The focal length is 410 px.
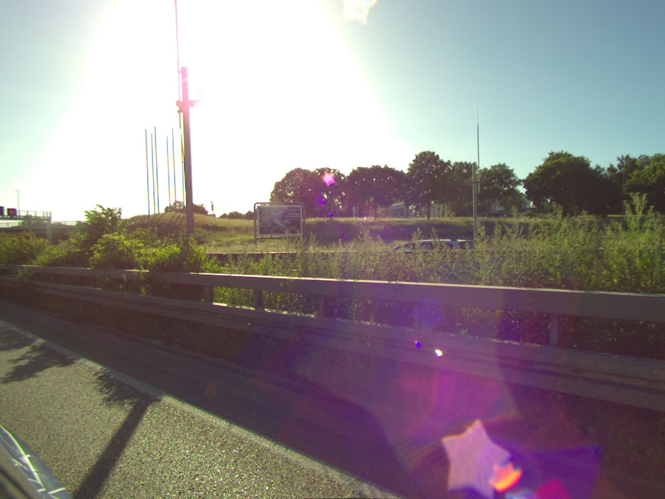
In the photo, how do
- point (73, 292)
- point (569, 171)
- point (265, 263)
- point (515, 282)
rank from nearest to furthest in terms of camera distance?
point (515, 282)
point (265, 263)
point (73, 292)
point (569, 171)

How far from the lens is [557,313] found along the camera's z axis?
3.56 m

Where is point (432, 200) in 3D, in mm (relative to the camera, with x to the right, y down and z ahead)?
(18846, -8969, 76815)

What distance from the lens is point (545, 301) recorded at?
3.22 metres

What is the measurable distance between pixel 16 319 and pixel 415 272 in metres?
9.80

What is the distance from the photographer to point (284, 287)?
5316mm

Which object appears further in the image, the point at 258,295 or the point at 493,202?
the point at 493,202

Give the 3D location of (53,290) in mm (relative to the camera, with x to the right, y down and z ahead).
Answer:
(-7487, 1065, 11537)

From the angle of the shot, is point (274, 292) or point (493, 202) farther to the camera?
point (493, 202)

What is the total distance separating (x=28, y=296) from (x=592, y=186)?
6719 cm

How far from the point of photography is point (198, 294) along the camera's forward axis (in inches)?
297

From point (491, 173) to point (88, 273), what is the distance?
7089cm

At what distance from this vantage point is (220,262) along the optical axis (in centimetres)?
860

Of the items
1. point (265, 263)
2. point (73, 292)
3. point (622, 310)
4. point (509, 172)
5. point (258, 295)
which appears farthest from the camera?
point (509, 172)

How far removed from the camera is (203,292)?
7.65 m

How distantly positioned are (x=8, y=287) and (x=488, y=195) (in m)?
67.7

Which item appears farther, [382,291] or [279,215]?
[279,215]

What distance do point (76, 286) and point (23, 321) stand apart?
124cm

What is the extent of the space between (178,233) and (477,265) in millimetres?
79969

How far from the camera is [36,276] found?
1307cm

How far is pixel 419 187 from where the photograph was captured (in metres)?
78.5

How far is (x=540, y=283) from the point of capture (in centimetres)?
392

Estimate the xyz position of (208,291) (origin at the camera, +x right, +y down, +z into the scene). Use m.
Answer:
(-1.99, 0.66, 6.80)
